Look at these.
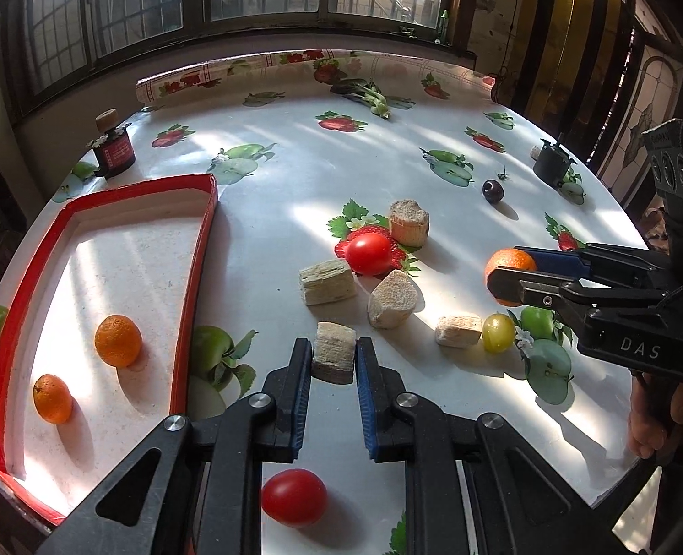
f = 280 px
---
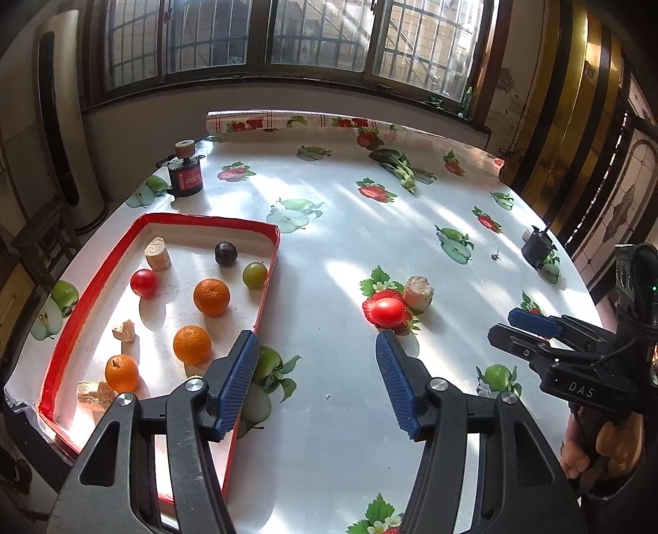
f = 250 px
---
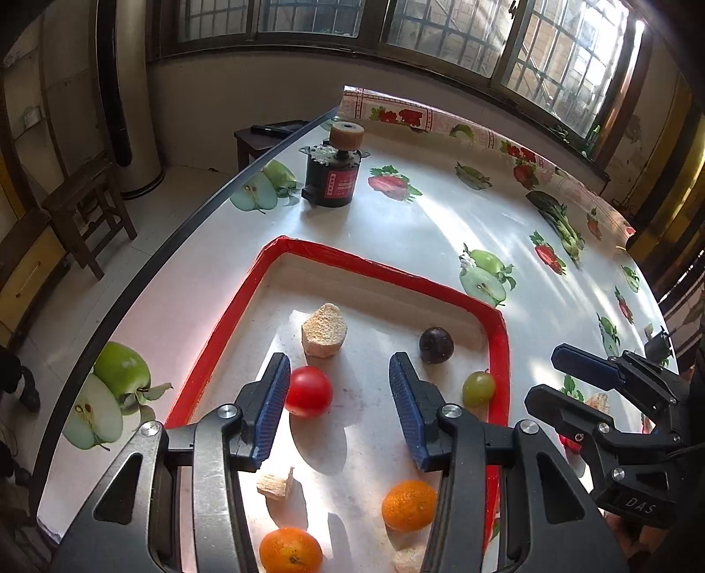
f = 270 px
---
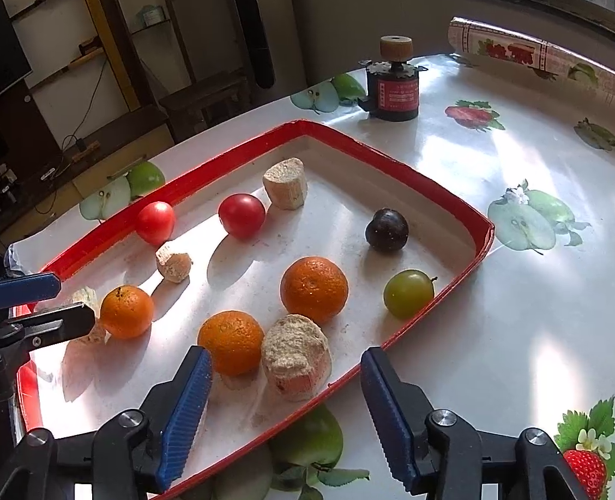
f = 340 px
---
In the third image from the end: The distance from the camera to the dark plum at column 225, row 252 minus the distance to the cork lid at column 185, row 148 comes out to -6 cm.
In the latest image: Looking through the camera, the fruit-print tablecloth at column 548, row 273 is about 19 cm away.
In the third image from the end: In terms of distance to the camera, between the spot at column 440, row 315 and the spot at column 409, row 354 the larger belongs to the spot at column 440, row 315.
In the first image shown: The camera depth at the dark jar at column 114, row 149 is 26 cm.
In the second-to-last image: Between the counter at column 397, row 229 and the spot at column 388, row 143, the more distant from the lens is the spot at column 388, row 143.
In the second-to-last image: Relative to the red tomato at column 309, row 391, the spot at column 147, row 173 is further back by 120 cm.
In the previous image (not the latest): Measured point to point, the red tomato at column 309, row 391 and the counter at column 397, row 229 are 21 cm apart.
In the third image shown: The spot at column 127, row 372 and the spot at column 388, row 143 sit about 50 cm from each other.
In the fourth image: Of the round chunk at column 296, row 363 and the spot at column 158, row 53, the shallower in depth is the round chunk at column 296, row 363.
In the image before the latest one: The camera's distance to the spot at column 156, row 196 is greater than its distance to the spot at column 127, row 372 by 125 cm.
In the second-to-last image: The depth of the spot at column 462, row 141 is 40 cm.
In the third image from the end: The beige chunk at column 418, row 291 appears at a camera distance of 26 cm.
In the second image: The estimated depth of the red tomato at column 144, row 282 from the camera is 22 cm.
